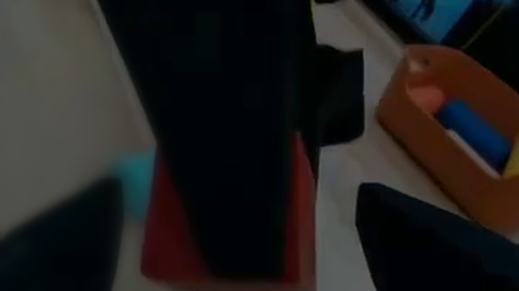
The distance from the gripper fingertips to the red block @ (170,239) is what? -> Looks like 2.9cm.
